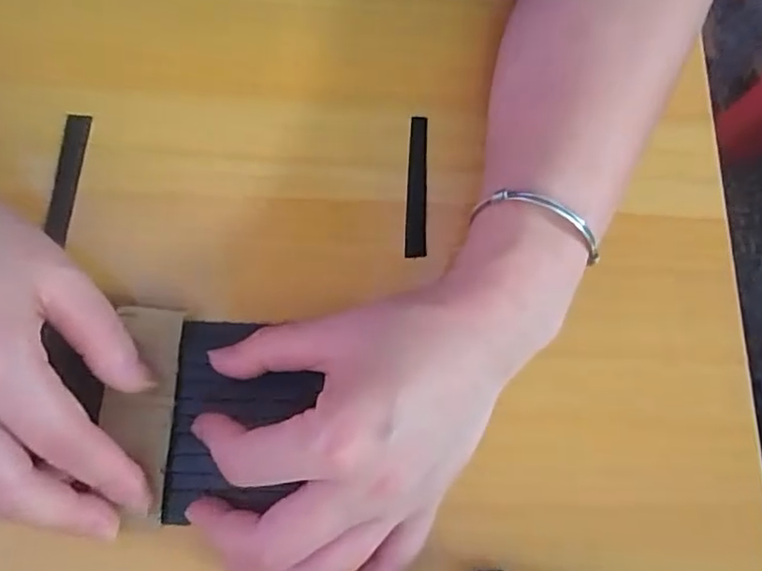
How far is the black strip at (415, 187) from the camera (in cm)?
29.4
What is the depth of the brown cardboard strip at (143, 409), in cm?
24.1
